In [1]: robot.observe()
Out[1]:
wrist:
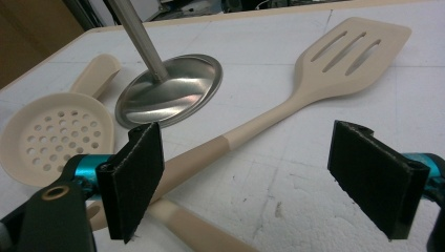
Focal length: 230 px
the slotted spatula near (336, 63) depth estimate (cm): 21.4
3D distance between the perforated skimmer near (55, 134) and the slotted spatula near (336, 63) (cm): 29.2
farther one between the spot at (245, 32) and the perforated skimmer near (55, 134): spot at (245, 32)
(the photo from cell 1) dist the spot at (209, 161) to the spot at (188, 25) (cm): 33.6
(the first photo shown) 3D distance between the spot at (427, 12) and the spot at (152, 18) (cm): 255.2
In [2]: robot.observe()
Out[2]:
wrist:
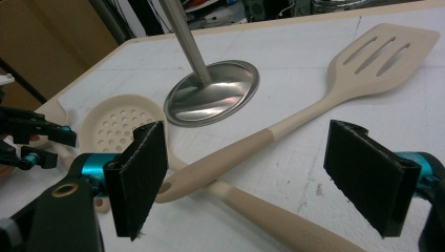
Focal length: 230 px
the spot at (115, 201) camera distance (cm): 6.5
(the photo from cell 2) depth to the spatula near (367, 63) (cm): 23.9
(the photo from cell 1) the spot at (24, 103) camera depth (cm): 39.9
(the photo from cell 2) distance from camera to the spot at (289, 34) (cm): 37.2
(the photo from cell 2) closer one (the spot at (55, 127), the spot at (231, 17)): spot at (55, 127)
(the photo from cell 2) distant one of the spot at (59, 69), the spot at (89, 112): spot at (59, 69)
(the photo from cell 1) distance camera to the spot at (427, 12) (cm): 24.9
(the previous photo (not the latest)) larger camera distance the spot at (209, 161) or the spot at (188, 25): spot at (188, 25)
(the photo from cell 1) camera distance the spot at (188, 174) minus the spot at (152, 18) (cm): -222.2
